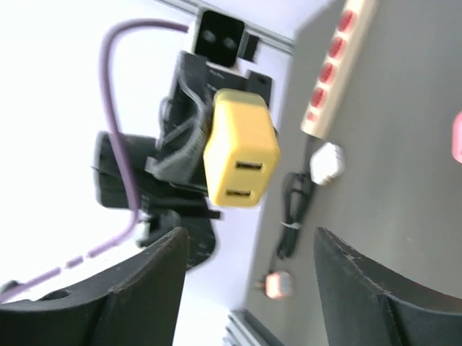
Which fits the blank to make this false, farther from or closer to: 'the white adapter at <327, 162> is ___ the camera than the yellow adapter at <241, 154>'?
Closer to.
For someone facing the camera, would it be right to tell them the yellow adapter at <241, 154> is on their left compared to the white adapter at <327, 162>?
No.
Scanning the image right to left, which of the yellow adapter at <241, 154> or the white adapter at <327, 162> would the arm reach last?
The yellow adapter.
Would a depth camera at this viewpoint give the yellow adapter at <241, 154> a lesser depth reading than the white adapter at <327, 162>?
Yes.
